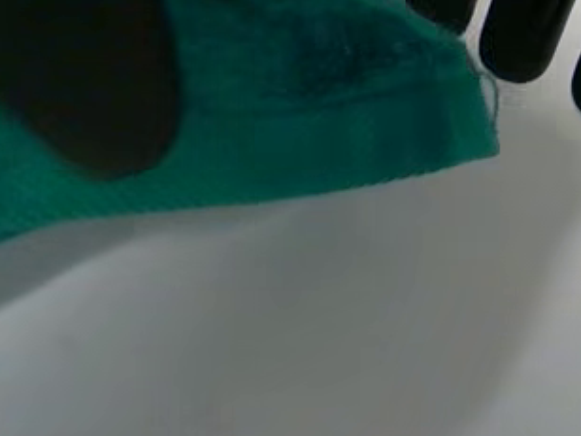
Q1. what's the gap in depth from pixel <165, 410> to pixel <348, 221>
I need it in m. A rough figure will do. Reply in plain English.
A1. Around 0.03 m, I think.

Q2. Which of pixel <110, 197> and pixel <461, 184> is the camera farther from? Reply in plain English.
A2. The farther one is pixel <461, 184>.

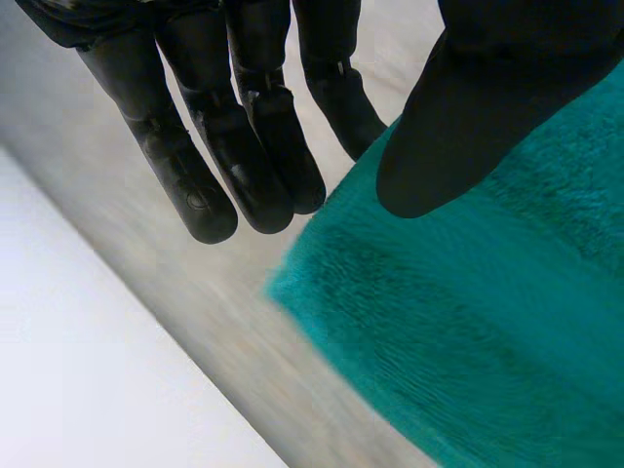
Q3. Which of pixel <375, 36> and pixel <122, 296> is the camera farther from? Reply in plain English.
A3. The farther one is pixel <122, 296>.

